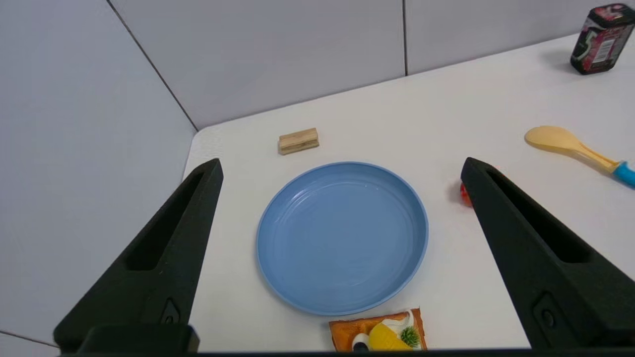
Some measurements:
### how far and which way, in camera directions (left/right, up/down, forward/back), is the blue plate seen at 343,228 from the barcode label seen at 605,47? Use cm.
left by 36.1 centimetres; down by 24.1 centimetres; back by 4.3 centimetres

### What displacement of the bread seen at 345,328, in camera-frame left/right, up/down and forward/back, would make it coincide with the barcode label seen at 605,47? Use cm.
right by 36.6 centimetres; up by 32.0 centimetres; forward by 13.8 centimetres

### Quick check: is the blue plate seen at 343,228 less than 12 centimetres wide? Reply YES or NO.
NO

